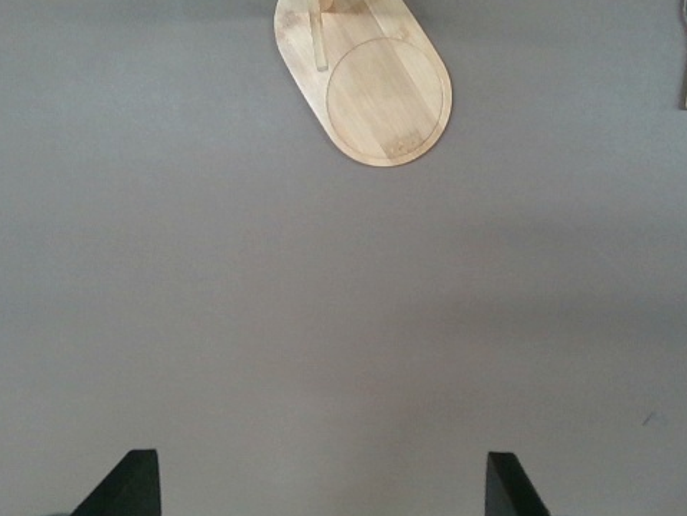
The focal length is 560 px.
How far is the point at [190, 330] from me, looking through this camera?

Estimated at 641 millimetres.

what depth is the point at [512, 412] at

About 642 millimetres.

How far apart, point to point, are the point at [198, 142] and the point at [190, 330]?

Roughly 212 millimetres.

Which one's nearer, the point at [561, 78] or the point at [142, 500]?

The point at [142, 500] is closer.

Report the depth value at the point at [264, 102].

About 590 millimetres from the camera.

